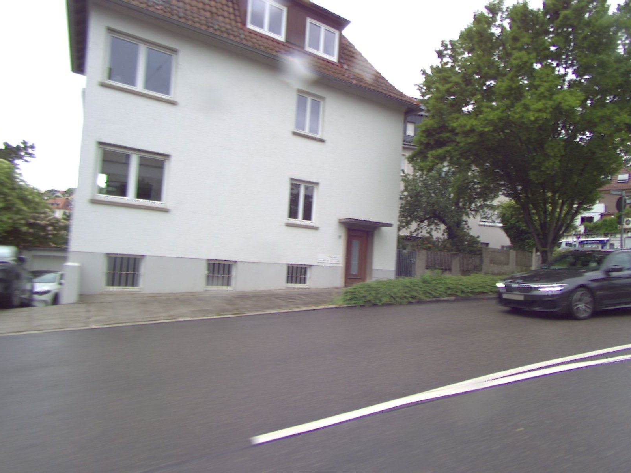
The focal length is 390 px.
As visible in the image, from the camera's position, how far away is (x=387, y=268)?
15.5 meters

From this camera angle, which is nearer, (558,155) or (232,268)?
(232,268)

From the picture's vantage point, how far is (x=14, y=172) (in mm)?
16021

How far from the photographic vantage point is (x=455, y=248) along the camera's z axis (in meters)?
19.7

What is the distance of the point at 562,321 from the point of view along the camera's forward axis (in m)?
7.50

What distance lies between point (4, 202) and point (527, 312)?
60.3ft

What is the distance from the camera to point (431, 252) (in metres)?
17.3

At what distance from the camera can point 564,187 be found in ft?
51.4

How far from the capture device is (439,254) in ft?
58.0

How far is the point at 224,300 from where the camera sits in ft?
32.6

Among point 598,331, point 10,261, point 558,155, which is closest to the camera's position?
point 598,331

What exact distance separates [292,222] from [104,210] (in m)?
5.57

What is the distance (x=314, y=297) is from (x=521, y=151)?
9.56 m

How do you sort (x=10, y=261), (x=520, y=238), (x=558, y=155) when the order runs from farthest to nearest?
(x=520, y=238), (x=558, y=155), (x=10, y=261)

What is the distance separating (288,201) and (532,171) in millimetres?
8898

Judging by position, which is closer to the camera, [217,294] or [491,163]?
[217,294]

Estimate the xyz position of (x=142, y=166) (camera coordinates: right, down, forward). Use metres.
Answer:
(-6.58, -2.56, 15.07)

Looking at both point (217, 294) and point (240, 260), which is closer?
point (217, 294)

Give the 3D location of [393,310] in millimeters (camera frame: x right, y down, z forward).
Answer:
(1784, 1626, 8821)

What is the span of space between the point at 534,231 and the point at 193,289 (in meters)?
12.8

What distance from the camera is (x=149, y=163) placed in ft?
49.7

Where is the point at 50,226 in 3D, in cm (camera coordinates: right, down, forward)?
(-1098, -40, 1646)

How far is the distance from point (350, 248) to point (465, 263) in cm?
721
